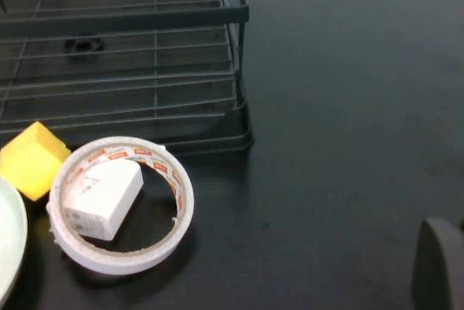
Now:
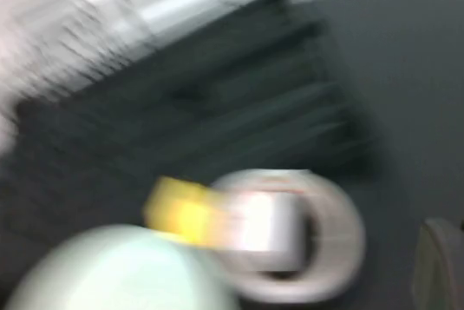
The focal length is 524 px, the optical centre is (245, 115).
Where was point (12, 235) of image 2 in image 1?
out of view
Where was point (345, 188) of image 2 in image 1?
[200, 176]
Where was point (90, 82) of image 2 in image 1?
out of view
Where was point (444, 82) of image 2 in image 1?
[318, 108]
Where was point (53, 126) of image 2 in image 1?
out of view
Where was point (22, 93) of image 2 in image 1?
out of view
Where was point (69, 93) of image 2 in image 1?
out of view
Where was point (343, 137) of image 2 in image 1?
[214, 128]
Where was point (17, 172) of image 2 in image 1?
out of view
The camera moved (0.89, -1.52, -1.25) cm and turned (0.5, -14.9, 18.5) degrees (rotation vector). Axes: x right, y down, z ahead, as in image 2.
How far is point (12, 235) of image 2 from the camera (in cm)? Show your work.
In image 1: out of view, so can't triangulate
Depth by eye: about 55.7 cm
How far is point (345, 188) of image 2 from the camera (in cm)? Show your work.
In image 1: (200, 176)
Lens distortion: small
With the camera's turn undone = (200, 176) rotated by (-0.5, 14.9, -18.5) degrees = (358, 171)
Parallax in y = 171 - 188 = -17 px
Pixels from centre = 171 - 115 = 56 px
Depth = (focal length * move down - pixels from centre * move ahead) / parallax = (524 * (-1.52) - 56 * (-1.25)) / (-17) = (-796.48 - (-70)) / (-17) = -726.48 / (-17) = 42.7 cm
